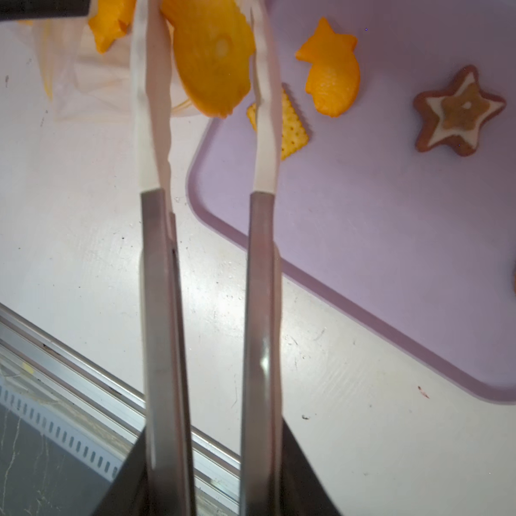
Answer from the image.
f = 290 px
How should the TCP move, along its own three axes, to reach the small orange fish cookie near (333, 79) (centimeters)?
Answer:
8.0 cm to the right, 10.2 cm up, 17.7 cm forward.
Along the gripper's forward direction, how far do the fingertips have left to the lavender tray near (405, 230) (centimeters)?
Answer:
15.0 cm.
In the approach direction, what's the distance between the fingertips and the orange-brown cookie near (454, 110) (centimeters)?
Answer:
15.2 cm.
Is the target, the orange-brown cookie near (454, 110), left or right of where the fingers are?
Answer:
Right.
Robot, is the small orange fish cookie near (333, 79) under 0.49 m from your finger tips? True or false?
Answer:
True.
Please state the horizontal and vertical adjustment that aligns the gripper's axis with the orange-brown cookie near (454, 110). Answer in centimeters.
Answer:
15.5 cm to the right, 8.4 cm up.
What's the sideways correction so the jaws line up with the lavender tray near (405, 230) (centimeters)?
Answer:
14.4 cm to the right.
